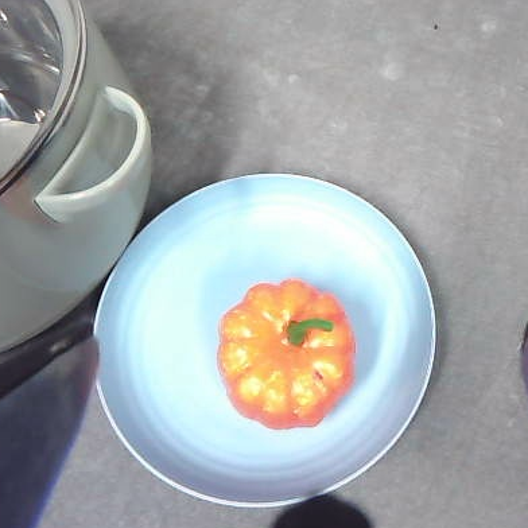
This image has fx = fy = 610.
1. Hey, how wide's the pumpkin? Use meters.
I'd put it at 0.072 m.
2. Along the viewing direction, how far away is the pumpkin? Use meters.
The camera is 0.315 m from the pumpkin.
